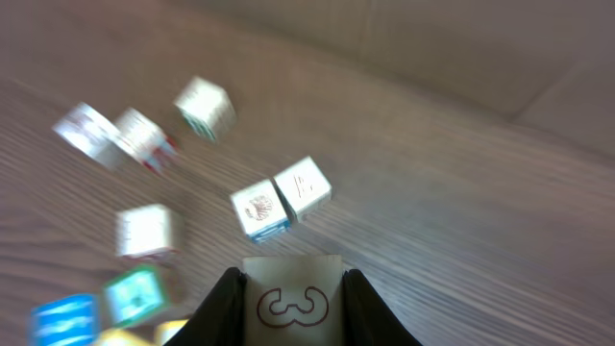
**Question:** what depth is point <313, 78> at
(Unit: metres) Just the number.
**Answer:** 0.292

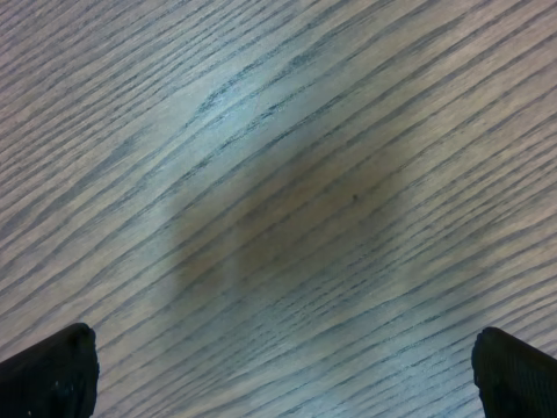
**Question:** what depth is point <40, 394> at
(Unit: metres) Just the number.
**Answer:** 0.075

